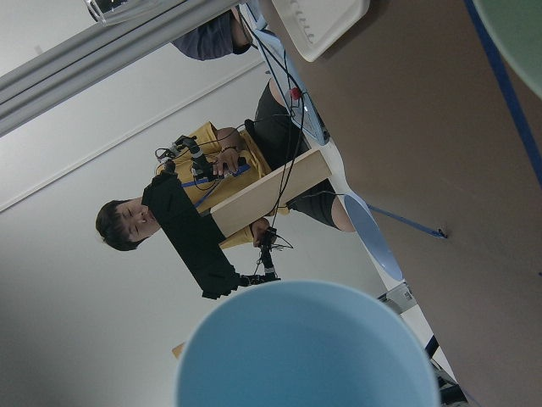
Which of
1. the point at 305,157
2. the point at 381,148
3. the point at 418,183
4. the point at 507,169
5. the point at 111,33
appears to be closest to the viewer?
the point at 507,169

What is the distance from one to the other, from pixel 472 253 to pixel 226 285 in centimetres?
96.2

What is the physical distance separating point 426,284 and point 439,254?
13.4 cm

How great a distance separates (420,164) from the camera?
39.2 centimetres

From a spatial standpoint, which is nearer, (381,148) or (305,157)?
(381,148)

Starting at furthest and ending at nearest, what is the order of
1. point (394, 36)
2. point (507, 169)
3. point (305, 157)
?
point (305, 157), point (394, 36), point (507, 169)

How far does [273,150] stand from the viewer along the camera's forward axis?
1589 mm

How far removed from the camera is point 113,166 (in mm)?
2404

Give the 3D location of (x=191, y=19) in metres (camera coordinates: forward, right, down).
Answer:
(0.558, -0.113, -0.263)

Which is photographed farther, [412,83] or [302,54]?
[302,54]

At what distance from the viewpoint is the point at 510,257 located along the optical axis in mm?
331

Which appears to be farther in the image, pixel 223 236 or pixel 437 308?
pixel 223 236

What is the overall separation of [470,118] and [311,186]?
3.222ft

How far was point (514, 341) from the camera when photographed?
0.413 m

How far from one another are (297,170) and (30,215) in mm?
1932

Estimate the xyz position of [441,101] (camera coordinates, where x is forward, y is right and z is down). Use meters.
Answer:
(0.299, 0.129, -0.079)

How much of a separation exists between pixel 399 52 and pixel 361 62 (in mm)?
75

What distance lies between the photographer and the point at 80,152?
236.7 cm

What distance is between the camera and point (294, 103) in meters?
1.043

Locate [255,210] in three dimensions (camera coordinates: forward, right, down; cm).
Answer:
(124.4, -5.1, 1.6)

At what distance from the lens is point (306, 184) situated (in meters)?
1.249

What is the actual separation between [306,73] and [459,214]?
0.307 m

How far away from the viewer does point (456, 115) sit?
0.291 m
